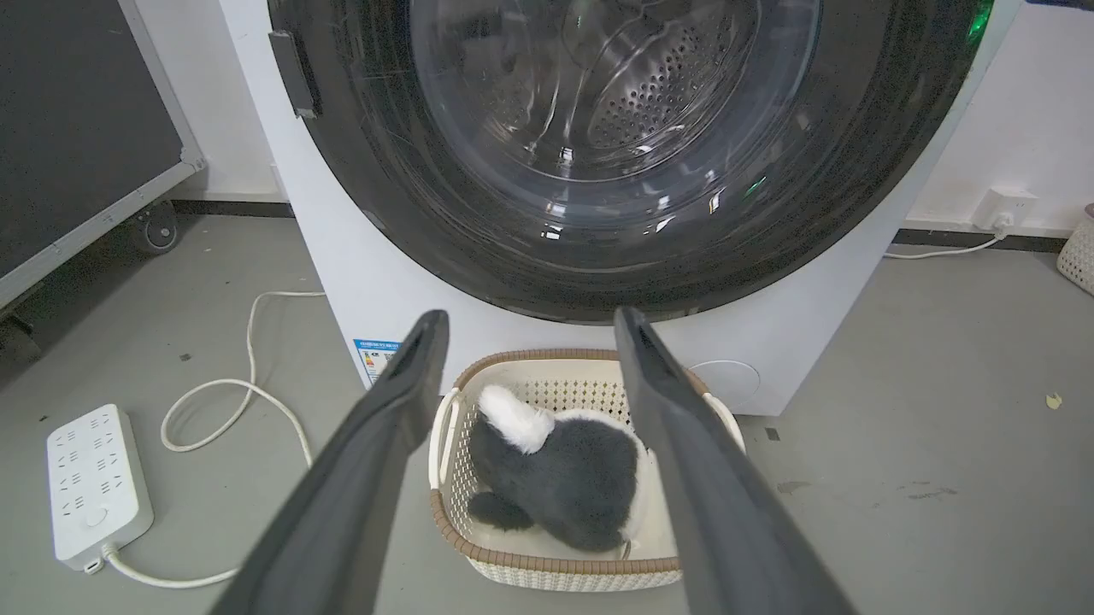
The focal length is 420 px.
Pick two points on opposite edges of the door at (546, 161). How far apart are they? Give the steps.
True size ≈ 46.6 cm
Opposite edges: (326, 161), (914, 161)
Size in pixels = 914 - 326 = 588 px
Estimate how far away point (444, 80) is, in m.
0.358
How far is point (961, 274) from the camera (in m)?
0.892
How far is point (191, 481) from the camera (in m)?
0.551
